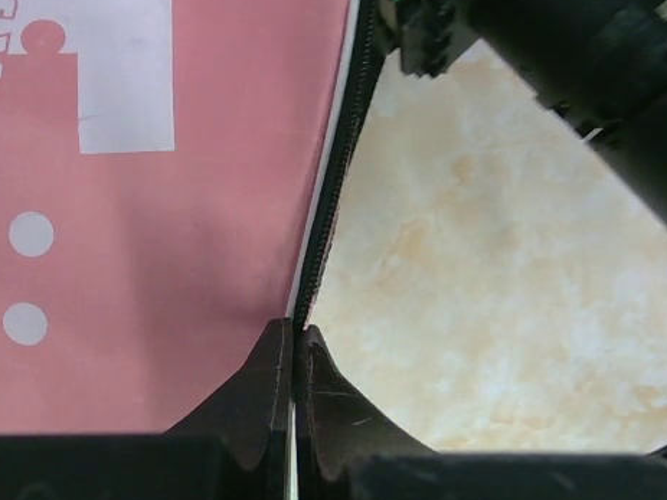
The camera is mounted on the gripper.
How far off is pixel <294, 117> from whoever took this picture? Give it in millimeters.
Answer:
151
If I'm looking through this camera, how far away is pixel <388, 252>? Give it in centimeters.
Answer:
27.7
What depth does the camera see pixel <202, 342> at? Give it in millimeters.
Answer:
151
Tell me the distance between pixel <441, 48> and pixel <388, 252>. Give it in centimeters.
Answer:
10.8
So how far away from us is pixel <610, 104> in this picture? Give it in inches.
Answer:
6.6
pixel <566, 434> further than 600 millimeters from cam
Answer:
No.
